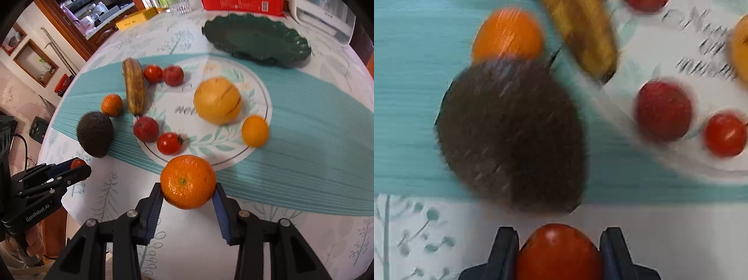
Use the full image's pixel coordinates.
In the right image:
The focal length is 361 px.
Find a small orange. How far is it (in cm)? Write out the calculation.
Position in the image: (507, 36)
Endpoints: (475, 37), (543, 31)
Size in pixels = √((543 − 475)² + (37 − 31)²) = 68 px
Real size ≈ 3.4 cm
Depth = focal length × real size ÷ size in pixels = 361 × 3.4 ÷ 68 = 18.0 cm
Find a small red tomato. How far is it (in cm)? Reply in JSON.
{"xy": [558, 267], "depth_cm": 10.1}
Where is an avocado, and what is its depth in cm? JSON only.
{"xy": [514, 135], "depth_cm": 12.4}
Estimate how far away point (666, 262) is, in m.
0.170
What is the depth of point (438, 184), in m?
0.169
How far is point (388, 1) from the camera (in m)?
0.208
